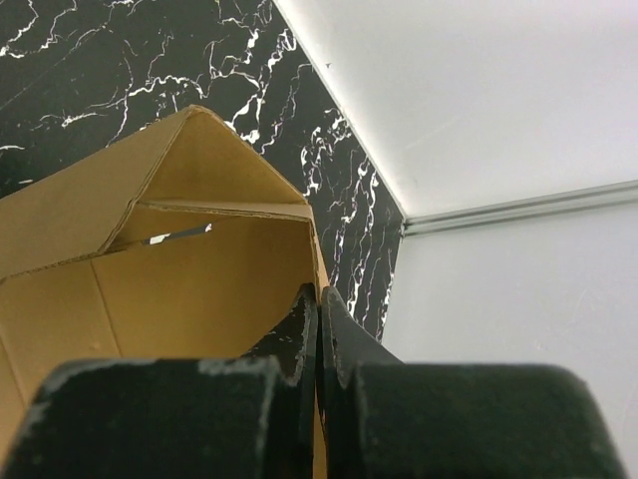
Operator: Estimate the distance between the camera and point [333, 158]. Use mm. Tell me briefly.
Robot: I'd say 553 mm.
Operator: Need depth of point [221, 395] from the camera. Use mm. Tell me briefly.
Robot: Roughly 32 mm from the viewpoint.
Operator: What's the length of the vector from point [523, 272] to point [333, 158]? Use mm. Tell me briefly.
Robot: 356 mm or so.
Operator: Which is closer: point [523, 272], point [262, 16]? Tell me briefly.
Robot: Point [262, 16], I think.
